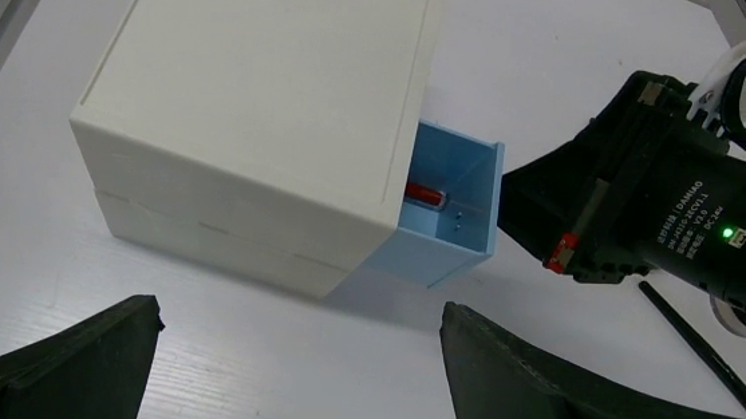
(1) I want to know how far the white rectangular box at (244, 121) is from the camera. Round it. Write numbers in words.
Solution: Ten inches
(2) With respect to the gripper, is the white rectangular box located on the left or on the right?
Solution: Left
